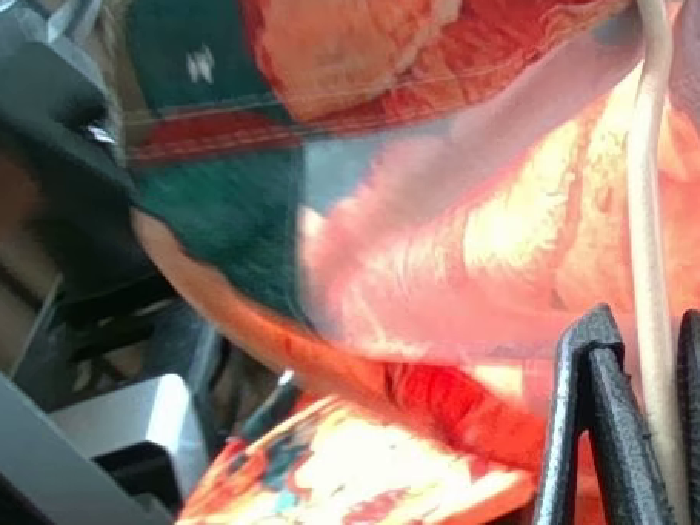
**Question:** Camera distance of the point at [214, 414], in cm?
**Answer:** 59.8 centimeters

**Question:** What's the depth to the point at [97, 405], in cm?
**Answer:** 59.4 centimeters

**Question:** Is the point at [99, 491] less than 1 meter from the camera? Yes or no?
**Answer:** yes

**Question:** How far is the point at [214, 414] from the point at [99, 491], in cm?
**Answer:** 12.4 centimeters

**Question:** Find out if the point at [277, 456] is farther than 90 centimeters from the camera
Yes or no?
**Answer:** no

